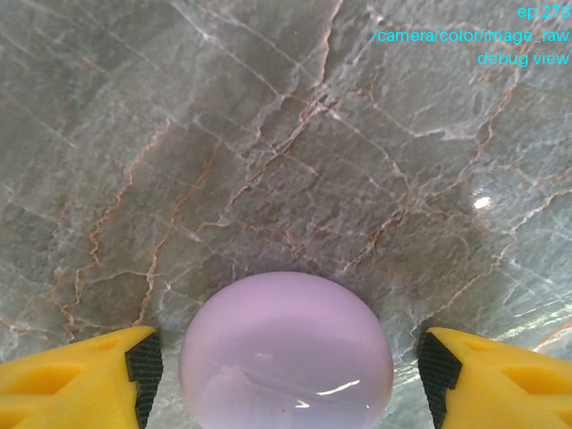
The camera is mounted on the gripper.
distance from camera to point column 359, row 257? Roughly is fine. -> 0.08 meters.
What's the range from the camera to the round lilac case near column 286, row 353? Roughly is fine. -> 0.08 meters.
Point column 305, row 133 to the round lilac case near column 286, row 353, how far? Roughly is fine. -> 0.05 meters.
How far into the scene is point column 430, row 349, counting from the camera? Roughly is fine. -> 0.09 meters.
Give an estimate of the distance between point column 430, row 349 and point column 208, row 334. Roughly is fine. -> 0.05 meters.
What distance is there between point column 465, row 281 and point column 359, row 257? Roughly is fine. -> 0.03 meters.
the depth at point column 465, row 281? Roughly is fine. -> 0.08 meters.
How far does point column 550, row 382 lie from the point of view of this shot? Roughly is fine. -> 0.07 meters.
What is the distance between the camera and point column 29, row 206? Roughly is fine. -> 0.08 meters.
